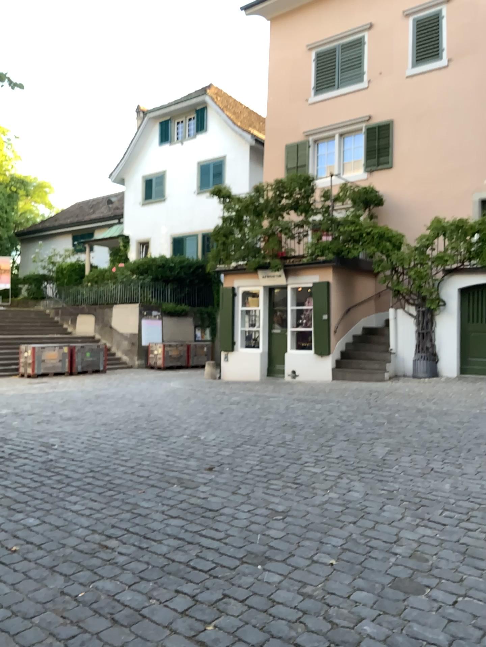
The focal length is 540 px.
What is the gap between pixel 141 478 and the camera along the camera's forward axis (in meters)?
4.70

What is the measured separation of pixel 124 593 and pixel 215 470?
2232 mm

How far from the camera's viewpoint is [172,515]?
3.81 m

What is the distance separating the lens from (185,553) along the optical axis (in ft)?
10.5

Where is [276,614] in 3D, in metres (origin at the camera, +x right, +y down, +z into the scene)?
(0.16, 1.39, 2.53)

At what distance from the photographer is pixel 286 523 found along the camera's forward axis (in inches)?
144

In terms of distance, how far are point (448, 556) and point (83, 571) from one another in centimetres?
208

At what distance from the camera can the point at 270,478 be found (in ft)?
15.5

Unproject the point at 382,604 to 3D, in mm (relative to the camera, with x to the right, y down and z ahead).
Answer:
(682, 1400, 2633)

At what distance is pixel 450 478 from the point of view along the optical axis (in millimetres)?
4617

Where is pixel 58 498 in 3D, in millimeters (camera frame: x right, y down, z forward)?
(-1427, 1411, 4207)

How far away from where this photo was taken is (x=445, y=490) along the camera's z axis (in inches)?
169

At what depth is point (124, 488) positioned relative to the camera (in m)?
4.43

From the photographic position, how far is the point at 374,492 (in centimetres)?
427
